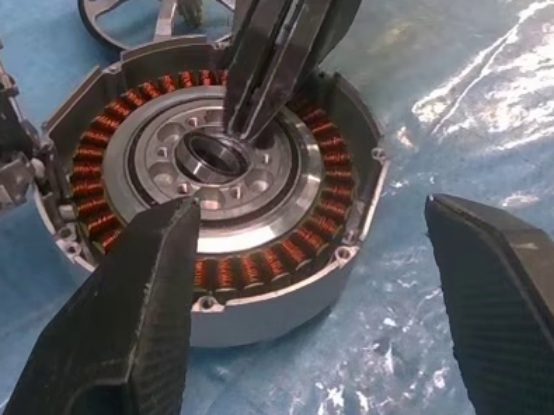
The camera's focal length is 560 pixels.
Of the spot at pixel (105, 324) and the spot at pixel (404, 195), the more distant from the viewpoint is the spot at pixel (404, 195).
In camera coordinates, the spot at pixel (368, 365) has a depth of six inches.
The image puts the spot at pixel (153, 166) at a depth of six inches.
